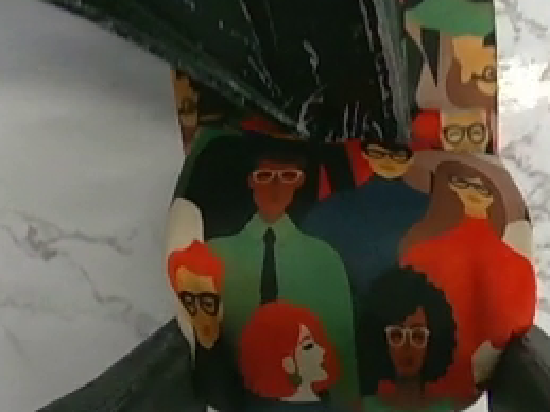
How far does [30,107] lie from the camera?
0.660 ft

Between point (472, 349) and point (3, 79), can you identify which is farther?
point (3, 79)

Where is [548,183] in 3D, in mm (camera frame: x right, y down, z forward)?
(62, -5, 184)

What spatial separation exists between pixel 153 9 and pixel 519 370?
92 mm

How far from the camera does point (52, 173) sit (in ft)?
0.656

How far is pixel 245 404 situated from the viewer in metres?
0.136

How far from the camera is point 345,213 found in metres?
0.132

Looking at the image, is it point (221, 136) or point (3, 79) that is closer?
point (221, 136)

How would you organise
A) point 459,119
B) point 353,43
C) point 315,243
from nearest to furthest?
point 315,243 < point 353,43 < point 459,119

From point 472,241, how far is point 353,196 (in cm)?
2.0

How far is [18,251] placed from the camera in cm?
20.0

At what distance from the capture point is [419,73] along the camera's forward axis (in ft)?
0.604

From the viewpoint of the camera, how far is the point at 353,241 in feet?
0.425

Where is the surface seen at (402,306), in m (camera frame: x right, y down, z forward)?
(0.020, 0.016, 0.127)

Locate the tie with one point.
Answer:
(349, 283)

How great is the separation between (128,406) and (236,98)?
7.8 centimetres

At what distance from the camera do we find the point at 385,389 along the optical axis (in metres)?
0.131

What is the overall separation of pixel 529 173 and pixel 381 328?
76 millimetres
